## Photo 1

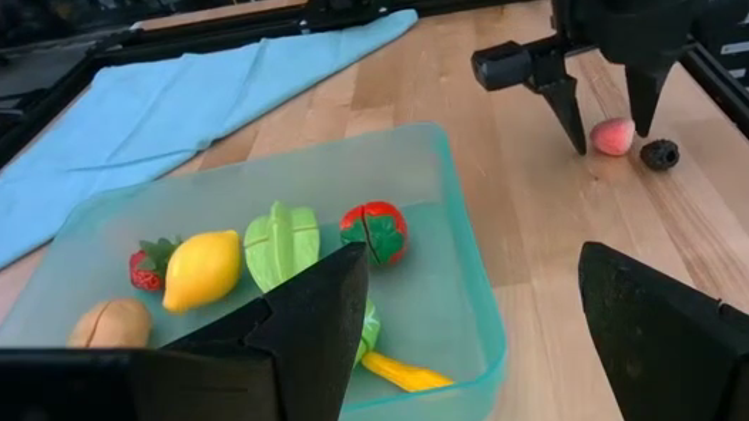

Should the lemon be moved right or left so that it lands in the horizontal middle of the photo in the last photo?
Right.
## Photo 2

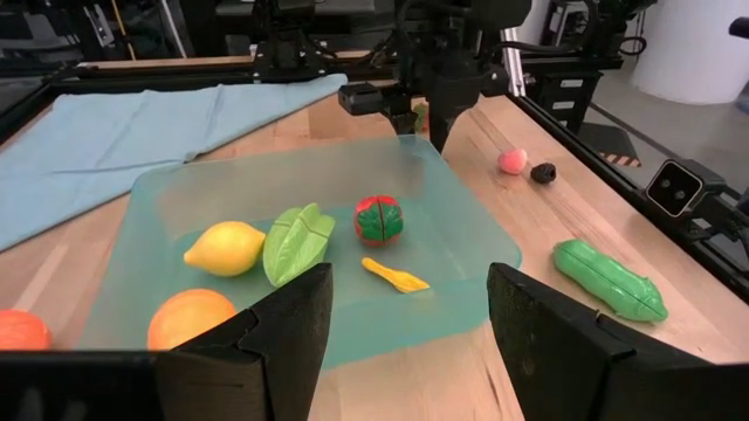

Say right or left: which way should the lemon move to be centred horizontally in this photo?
Right.
